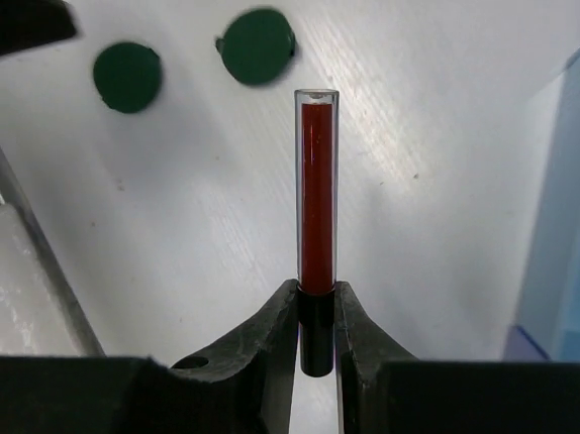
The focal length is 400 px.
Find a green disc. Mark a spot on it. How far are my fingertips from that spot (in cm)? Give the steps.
Where the fingertips would meet: pixel (316, 290), depth ≈ 14.9 cm
Green disc: pixel (126, 73), depth ≈ 28.9 cm
Forward = object depth - fingertip depth = 28.9 - 14.9 = 14.0 cm
Right of the fingertips ≈ -14.6 cm
Down from the fingertips ≈ -14.2 cm
Straight-line distance = √(forward² + right² + down²) = √(14.0² + (-14.6)² + (-14.2)²) = 24.7 cm
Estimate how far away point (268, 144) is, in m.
0.278
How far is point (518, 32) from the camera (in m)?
0.242
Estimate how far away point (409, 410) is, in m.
0.032
